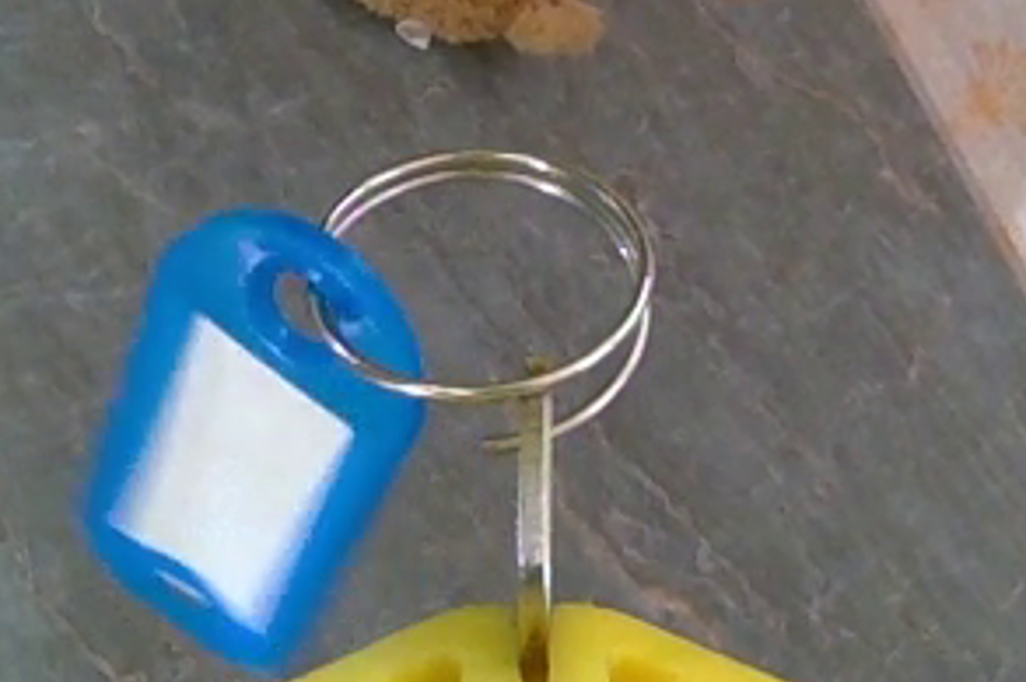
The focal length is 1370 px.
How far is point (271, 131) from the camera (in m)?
0.521
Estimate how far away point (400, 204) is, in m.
0.529
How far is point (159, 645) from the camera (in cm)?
39.0
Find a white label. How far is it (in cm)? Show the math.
Location: (225, 491)
Edge pixels: (190, 564), (275, 375)
Apparent size = √((275 − 190)² + (564 − 375)²) = 207 px
Actual size ≈ 1.5 cm
Depth = focal length × actual size / apparent size = 1370 × 1.5 / 207 = 9.9 cm
